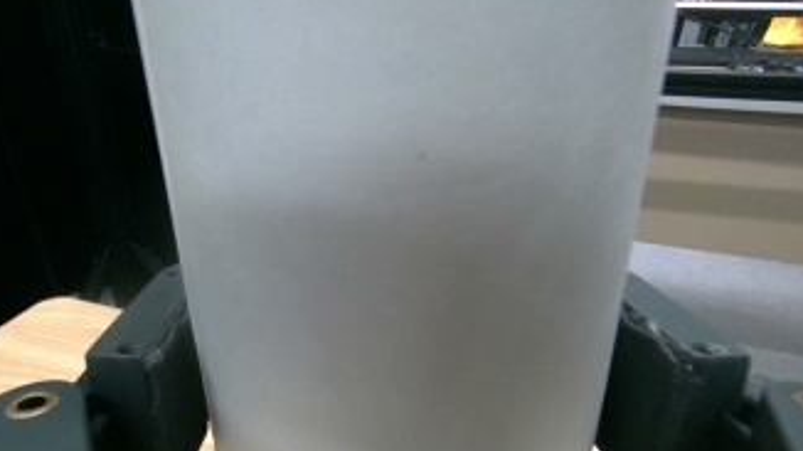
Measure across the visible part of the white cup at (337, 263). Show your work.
Actual size ≈ 5.3 cm
Endpoints: (181, 263), (626, 263)
Size in pixels = 626 - 181 = 445 px
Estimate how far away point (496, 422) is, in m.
0.061
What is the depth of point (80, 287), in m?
1.431
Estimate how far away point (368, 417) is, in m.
0.060
